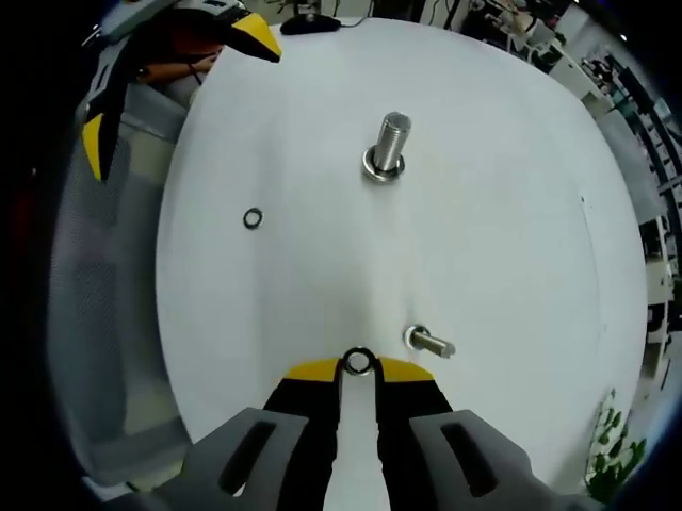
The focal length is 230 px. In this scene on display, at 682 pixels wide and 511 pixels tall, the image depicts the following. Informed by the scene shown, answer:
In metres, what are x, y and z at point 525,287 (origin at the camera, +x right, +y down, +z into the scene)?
(0.175, 0.027, 0.174)

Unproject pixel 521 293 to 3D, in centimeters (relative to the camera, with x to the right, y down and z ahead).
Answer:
(16.8, 3.2, 17.3)

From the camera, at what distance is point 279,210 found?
0.580 ft

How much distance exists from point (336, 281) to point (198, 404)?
176 millimetres

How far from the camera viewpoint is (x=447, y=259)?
0.17 meters

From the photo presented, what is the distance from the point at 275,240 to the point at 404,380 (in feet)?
0.45

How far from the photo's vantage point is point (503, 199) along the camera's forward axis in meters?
0.19

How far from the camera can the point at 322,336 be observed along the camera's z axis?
16.0cm

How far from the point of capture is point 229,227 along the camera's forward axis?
0.567ft

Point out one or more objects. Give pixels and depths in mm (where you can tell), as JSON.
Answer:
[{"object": "large upright bolt", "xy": [388, 144], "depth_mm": 140}, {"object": "small upright bolt", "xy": [428, 341], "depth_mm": 128}, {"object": "small washer", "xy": [360, 351]}]

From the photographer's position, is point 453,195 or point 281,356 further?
point 453,195

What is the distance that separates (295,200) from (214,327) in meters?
0.13

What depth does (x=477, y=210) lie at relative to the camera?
0.608ft

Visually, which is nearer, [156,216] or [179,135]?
[156,216]

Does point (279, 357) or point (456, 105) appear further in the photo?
point (456, 105)

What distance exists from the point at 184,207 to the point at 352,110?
7.75 inches

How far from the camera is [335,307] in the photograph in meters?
0.17

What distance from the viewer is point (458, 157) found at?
0.20m
